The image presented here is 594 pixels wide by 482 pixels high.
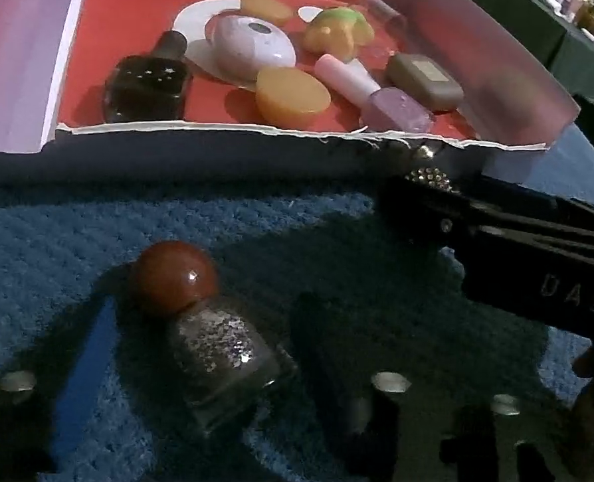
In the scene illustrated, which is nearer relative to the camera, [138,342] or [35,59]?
[138,342]

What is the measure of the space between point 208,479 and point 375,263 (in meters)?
0.104

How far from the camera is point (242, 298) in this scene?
137 millimetres

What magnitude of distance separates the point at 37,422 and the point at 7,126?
0.427 ft

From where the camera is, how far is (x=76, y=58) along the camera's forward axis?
0.177 m

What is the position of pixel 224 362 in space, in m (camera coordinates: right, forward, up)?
(-0.017, 0.100, -0.031)

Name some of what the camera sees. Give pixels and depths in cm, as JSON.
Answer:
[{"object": "round red cap", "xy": [175, 277], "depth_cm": 11.0}]

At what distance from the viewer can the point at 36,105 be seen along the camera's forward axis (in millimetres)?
150

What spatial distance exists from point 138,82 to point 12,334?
0.107 meters

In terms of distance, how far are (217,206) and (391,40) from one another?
24.2cm

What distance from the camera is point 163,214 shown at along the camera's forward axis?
0.474 ft

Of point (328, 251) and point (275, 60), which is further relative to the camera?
point (275, 60)

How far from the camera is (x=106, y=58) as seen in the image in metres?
0.184

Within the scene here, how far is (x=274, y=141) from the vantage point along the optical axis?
13.3 centimetres

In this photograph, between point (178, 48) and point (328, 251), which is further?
point (178, 48)

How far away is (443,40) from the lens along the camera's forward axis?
303mm

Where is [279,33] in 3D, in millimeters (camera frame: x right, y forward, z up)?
(-6, 208, 114)

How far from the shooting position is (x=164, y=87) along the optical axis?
0.488 ft
